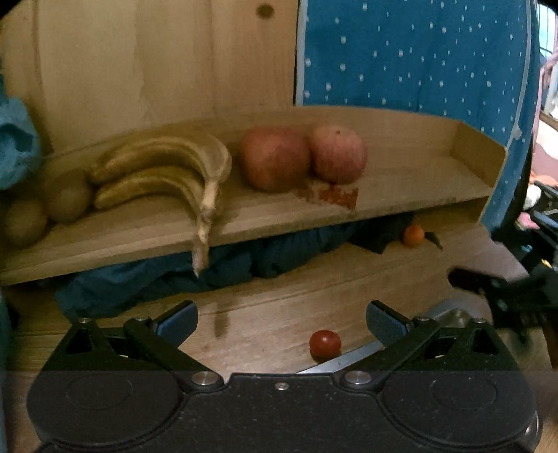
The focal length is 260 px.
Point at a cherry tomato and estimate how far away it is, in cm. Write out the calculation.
Pixel: (325, 343)
Edges: (309, 351), (340, 338)
Size in pixels = √((340 - 309)² + (351 - 338)²) = 34 px
Actual size ≈ 2.6 cm
Distance from the camera = focal length × actual size / size in pixels = 260 × 2.6 / 34 = 19.9 cm
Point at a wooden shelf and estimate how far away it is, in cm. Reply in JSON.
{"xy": [401, 195], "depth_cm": 26.3}
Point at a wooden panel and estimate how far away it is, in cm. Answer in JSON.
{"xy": [157, 62], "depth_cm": 19.5}
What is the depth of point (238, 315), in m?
0.225
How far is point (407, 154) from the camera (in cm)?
32.8
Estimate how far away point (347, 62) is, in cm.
24.9
